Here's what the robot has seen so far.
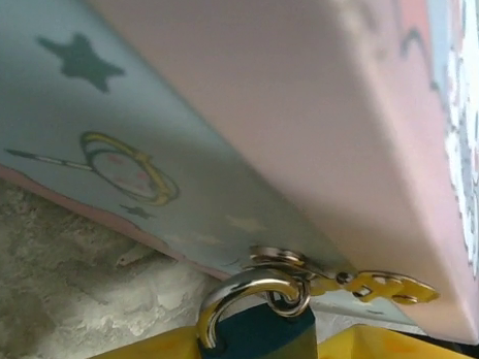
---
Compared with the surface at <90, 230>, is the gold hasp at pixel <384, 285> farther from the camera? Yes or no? No
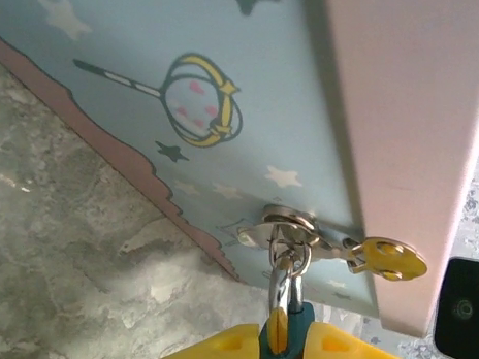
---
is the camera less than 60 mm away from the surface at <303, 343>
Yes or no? No
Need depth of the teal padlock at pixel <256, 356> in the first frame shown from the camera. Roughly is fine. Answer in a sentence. The teal padlock at pixel <256, 356> in the first frame shown sits about 81 mm away.
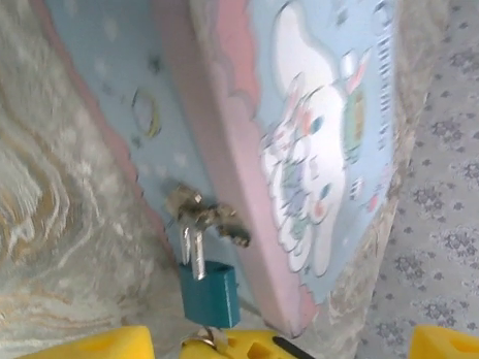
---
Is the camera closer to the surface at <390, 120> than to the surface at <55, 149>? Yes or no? No
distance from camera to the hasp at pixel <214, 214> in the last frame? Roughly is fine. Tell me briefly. Approximately 146 mm.
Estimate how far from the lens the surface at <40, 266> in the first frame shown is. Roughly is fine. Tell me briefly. Depth: 94 mm.
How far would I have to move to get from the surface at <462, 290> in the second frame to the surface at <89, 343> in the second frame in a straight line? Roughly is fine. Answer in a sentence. I'd say 143 mm.
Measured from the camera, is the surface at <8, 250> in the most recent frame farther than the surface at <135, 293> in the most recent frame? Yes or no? No
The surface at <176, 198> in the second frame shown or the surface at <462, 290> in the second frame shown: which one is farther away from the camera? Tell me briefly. the surface at <462, 290> in the second frame shown
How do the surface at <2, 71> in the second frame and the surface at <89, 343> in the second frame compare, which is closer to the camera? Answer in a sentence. The surface at <2, 71> in the second frame sits closer.
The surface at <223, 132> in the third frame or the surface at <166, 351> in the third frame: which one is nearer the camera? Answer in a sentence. That would be the surface at <223, 132> in the third frame.
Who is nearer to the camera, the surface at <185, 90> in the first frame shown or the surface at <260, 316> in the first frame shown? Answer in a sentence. Pretty sure it's the surface at <185, 90> in the first frame shown.
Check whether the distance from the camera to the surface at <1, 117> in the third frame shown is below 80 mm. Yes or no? No
